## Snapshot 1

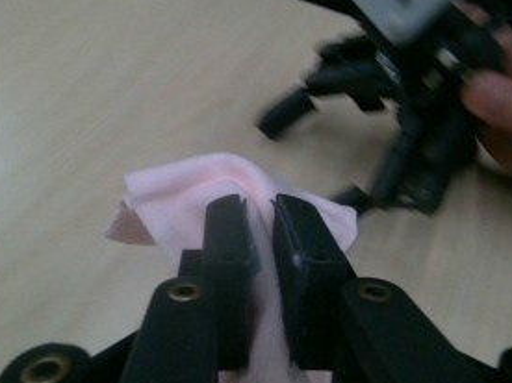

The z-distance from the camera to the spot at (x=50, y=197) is 24cm.
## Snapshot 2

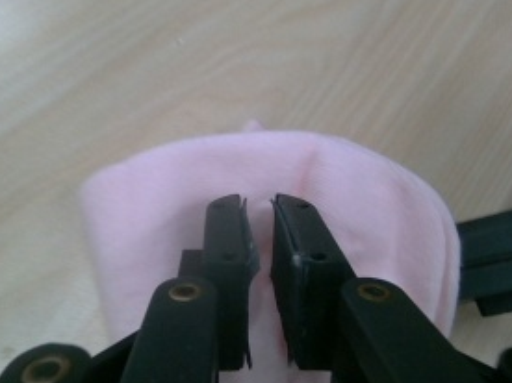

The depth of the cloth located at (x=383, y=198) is 9cm.
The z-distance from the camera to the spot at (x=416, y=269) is 9cm.
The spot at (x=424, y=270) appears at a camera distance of 9cm.
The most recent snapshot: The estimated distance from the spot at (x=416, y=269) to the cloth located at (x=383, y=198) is 2cm.
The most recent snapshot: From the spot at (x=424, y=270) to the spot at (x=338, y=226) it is 2cm.
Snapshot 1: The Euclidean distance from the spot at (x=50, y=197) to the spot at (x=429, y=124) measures 22cm.
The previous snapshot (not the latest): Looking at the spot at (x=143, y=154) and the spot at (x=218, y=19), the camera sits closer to the spot at (x=143, y=154).
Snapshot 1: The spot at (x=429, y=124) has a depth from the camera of 23cm.
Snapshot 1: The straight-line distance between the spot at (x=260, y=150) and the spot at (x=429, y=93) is 11cm.
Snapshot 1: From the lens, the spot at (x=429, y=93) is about 22cm away.
